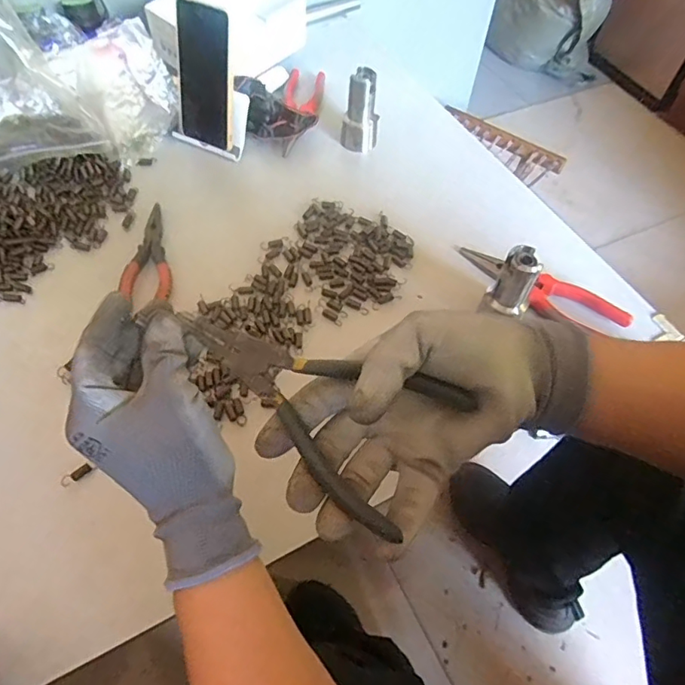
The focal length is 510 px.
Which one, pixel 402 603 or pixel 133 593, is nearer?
pixel 133 593

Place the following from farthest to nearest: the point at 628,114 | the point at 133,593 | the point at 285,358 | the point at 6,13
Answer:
the point at 628,114 > the point at 6,13 > the point at 133,593 > the point at 285,358

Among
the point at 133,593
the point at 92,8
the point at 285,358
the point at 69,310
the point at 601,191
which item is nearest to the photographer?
the point at 285,358

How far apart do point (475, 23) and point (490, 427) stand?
1.327 metres

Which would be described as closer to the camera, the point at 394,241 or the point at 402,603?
the point at 394,241

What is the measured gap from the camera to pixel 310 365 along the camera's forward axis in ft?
0.932

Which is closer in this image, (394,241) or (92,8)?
(394,241)

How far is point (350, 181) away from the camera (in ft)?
2.274

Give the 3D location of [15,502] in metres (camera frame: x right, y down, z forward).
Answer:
(-0.284, 0.139, 0.442)

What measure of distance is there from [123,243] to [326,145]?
11.94 inches

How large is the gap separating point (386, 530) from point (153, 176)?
0.576 m

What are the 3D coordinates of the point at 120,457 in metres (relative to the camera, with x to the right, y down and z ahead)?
(-0.124, 0.064, 0.285)

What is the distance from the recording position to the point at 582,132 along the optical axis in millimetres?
1512

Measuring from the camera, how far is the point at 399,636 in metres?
0.764

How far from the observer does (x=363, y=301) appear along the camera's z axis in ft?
1.880

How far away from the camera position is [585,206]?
137.5 centimetres

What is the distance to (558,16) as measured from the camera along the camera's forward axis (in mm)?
1549

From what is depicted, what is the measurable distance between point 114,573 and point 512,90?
1.740 m

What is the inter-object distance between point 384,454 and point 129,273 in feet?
1.308

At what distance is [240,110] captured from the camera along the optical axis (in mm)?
663

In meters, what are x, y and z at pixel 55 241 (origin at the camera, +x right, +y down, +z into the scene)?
(-0.327, -0.115, 0.593)

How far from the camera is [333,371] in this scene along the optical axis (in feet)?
0.936

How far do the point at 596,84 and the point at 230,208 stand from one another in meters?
1.538
